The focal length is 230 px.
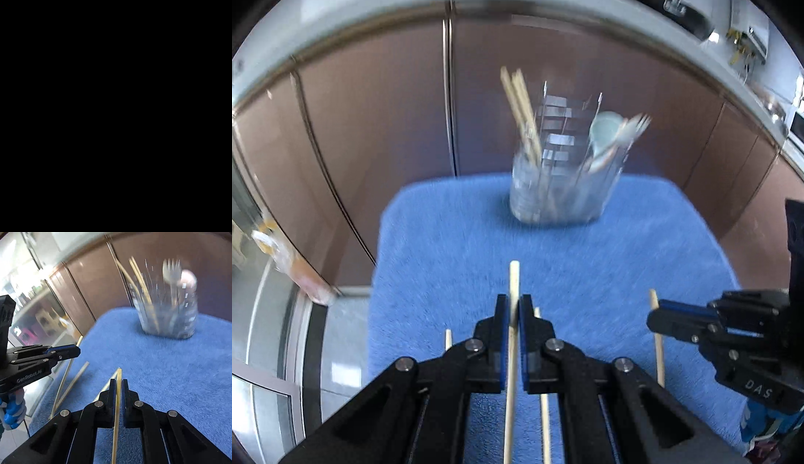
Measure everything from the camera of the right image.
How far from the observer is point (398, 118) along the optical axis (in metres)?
0.271

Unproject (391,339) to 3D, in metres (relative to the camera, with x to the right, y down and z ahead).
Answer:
(-0.132, 0.111, 0.188)

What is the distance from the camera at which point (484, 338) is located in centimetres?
8.4

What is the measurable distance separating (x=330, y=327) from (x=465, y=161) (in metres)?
0.777

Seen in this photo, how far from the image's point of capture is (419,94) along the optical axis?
252 millimetres

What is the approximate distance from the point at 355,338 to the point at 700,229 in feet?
3.335

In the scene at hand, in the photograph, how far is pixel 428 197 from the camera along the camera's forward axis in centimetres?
33.0

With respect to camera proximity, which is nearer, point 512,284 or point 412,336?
point 512,284

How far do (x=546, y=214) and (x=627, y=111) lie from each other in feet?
0.798

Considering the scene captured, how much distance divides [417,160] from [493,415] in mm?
369

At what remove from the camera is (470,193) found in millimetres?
342

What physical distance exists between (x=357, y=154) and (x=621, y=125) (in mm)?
396

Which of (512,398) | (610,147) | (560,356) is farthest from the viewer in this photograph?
(610,147)

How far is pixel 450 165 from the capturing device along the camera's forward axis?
0.356 m

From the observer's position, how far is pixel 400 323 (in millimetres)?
202

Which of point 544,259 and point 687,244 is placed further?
point 687,244

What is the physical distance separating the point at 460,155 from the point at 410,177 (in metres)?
0.100

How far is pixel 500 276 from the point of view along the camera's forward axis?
254mm

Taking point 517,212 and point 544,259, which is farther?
point 517,212

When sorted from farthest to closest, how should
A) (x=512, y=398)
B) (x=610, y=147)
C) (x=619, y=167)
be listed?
(x=619, y=167) > (x=610, y=147) > (x=512, y=398)

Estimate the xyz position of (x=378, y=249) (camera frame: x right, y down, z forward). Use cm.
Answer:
(-19.0, 2.2, 26.4)

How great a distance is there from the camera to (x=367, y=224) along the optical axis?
1.344 ft

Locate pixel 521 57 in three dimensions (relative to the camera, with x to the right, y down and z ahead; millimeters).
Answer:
(6, -239, 239)
